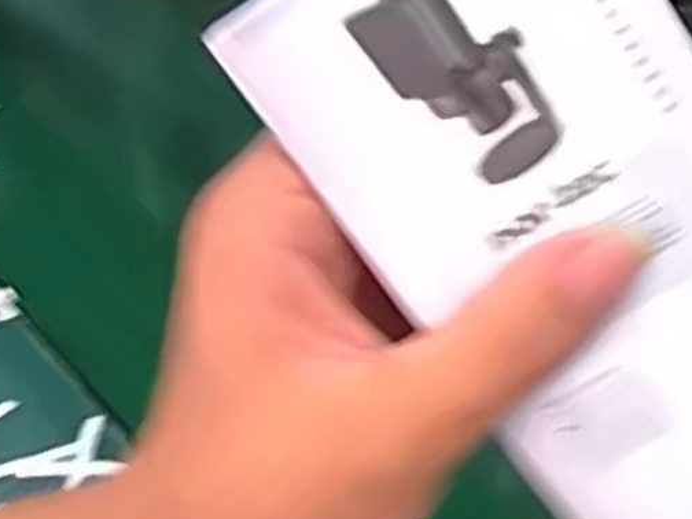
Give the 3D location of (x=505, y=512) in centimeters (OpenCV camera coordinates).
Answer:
(9.2, 14.5, 60.4)

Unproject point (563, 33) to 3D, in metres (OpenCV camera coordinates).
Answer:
(0.040, -0.041, 0.190)

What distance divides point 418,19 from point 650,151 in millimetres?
50

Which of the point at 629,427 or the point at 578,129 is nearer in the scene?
the point at 578,129

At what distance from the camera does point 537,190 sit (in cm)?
20.1

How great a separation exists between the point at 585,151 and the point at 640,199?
15 mm

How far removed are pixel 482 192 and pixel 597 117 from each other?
0.026 m

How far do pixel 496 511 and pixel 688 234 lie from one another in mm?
432

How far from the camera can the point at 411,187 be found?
203 millimetres

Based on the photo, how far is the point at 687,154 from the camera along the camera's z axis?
0.637 ft

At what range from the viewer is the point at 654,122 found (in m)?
0.193

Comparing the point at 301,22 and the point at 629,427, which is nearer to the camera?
the point at 301,22

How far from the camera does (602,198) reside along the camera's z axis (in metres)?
0.202

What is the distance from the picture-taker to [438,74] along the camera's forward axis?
193 millimetres

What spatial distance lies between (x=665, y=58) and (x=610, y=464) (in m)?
0.088

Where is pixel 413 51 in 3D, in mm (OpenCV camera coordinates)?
(13, -38, 192)

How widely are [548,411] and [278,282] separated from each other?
6.2cm

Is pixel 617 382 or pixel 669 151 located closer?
pixel 669 151

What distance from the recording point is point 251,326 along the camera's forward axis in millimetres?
213

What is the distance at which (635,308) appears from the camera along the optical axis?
0.208 m

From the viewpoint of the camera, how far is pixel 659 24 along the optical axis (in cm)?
18.6
